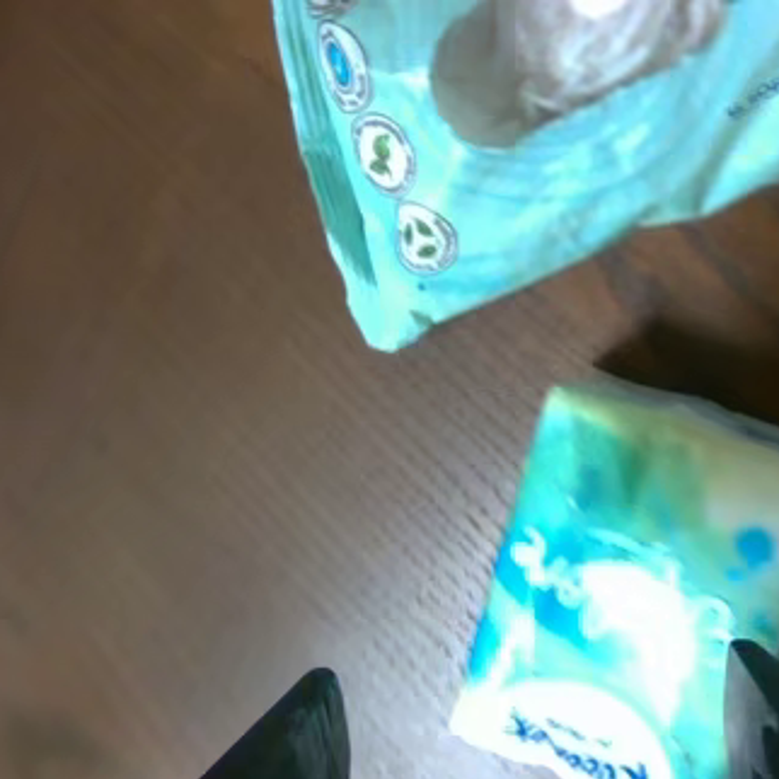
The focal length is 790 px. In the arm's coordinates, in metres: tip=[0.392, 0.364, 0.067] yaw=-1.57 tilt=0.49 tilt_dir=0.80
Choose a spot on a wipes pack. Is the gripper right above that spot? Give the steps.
Wipes pack: pixel (678, 506)
Spot straight below the gripper: (597, 616)
Gap right in the image ≈ 0.013 m
Gap up in the image ≈ 0.020 m
Image right, in the arm's axes = (cos(yaw), sin(yaw)) = (cos(-1.57), sin(-1.57)) = (0.001, -1.000)
Image up, in the arm's axes = (-sin(yaw), cos(yaw)) = (1.000, 0.001)
Move = gap right × image right + gap up × image up = 0.013 × (0.001, -1.000) + 0.020 × (1.000, 0.001) = (0.020, -0.013) m
New position = tip + move = (0.392, 0.364) + (0.020, -0.013) = (0.412, 0.351) m
Length of the move = √(0.020² + (-0.013)²) = 0.024 m
Lined up (within 0.02 m)? 0.024 ≥ 0.02, so no
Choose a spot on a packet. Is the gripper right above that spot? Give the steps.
Packet: pixel (523, 129)
Spot straight below the gripper: (597, 616)
Gap right in the image ≈ -0.010 m
Gap up in the image ≈ 0.079 m
Image right, in the arm's axes = (cos(yaw), sin(yaw)) = (cos(-1.57), sin(-1.57)) = (0.001, -1.000)
Image up, in the arm's axes = (-sin(yaw), cos(yaw)) = (1.000, 0.001)
Move = gap right × image right + gap up × image up = -0.010 × (0.001, -1.000) + 0.079 × (1.000, 0.001) = (0.079, 0.010) m
New position = tip + move = (0.392, 0.364) + (0.079, 0.010) = (0.471, 0.374) m
Length of the move = √(0.079² + 0.010²) = 0.080 m
Lined up (within 0.02 m)? 0.080 ≥ 0.02, so no
